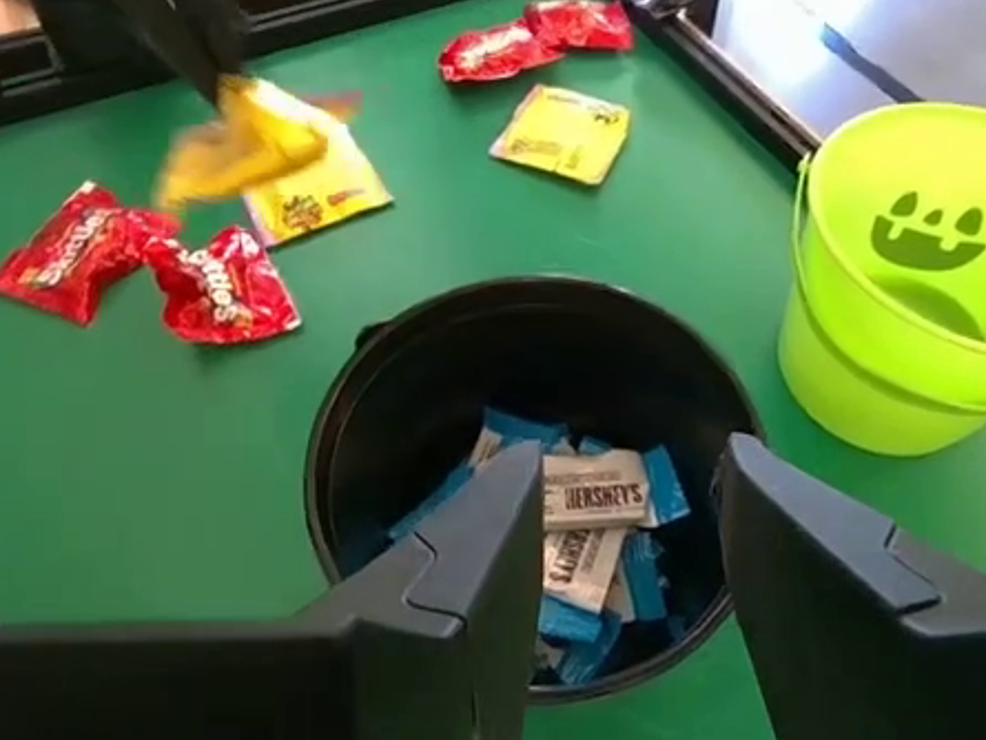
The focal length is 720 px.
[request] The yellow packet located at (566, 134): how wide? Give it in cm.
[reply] 7.6 cm.
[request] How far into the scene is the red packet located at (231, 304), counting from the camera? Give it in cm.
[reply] 37.8 cm.
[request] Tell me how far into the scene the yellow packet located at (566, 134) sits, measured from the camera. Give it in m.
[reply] 0.480 m.
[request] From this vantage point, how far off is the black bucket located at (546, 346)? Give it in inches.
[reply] 11.6 in.
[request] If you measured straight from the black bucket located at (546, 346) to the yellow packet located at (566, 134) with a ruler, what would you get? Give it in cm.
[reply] 23.3 cm.
